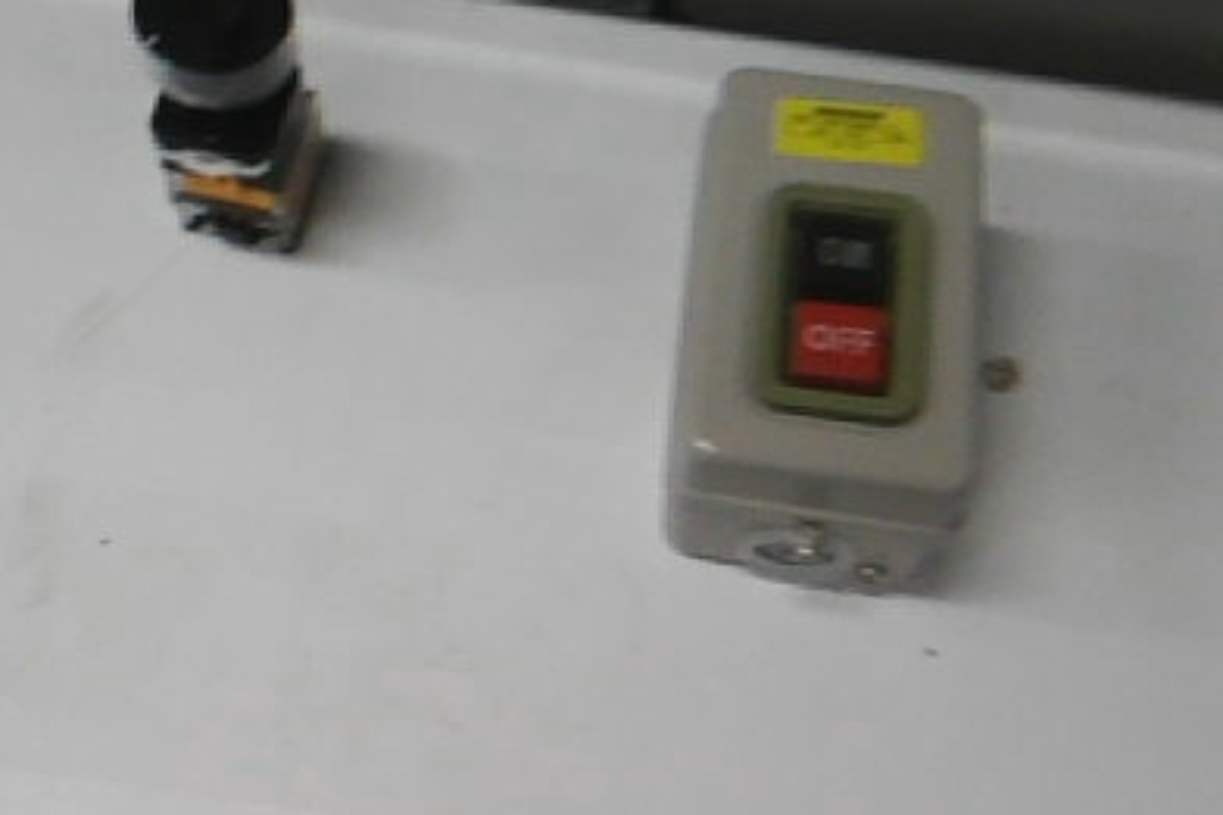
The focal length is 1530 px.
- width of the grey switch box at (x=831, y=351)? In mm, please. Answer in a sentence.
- To fit around the grey switch box at (x=831, y=351), the fingers should spread 58 mm.
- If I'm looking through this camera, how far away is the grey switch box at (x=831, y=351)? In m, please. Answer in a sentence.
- The grey switch box at (x=831, y=351) lies at roughly 0.307 m from the camera.
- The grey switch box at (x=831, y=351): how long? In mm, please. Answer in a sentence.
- The longest visible dimension of the grey switch box at (x=831, y=351) is 110 mm.
